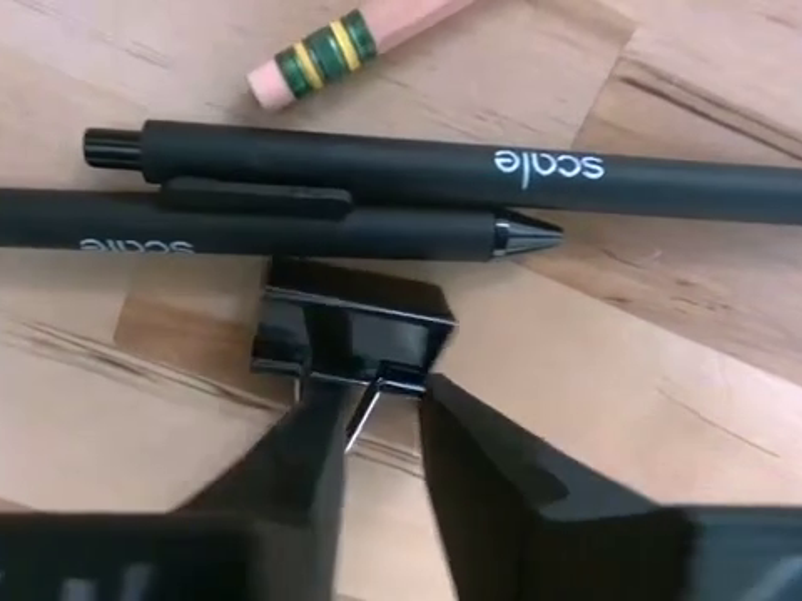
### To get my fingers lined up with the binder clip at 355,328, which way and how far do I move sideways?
left: 0.3 inches

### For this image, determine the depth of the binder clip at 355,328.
3.7 inches

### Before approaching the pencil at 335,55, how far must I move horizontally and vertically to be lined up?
left: 0.4 inches; up: 2.4 inches

